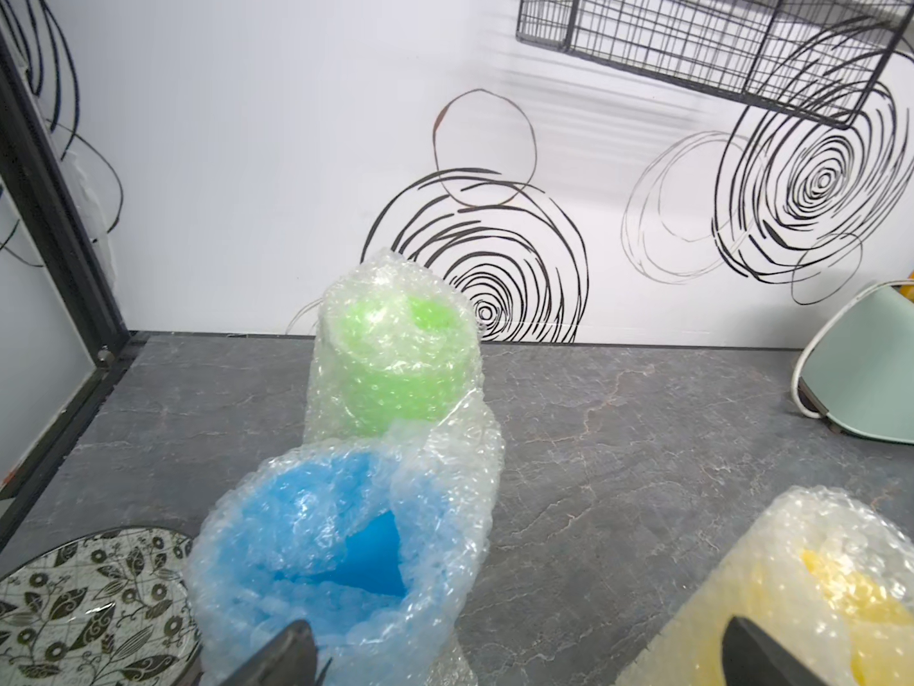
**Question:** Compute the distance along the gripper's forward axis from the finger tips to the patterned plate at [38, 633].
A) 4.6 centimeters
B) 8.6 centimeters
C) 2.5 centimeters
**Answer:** B

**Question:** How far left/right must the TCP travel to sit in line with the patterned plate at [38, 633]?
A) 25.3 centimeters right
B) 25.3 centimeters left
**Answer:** B

